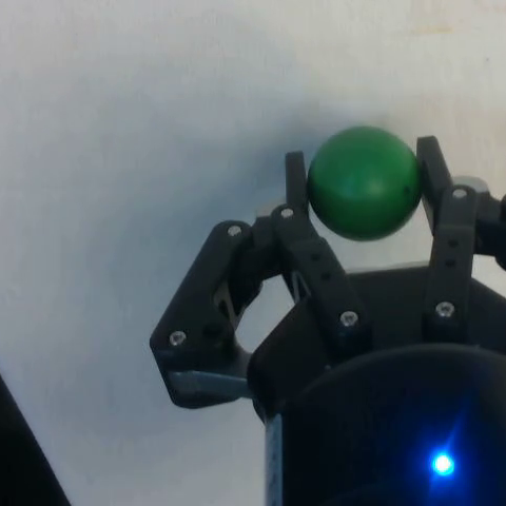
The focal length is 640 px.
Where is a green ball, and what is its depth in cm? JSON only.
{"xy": [364, 189], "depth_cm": 19.7}
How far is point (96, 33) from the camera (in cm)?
26.5
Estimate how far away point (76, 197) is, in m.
0.310
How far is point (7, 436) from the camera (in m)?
1.575
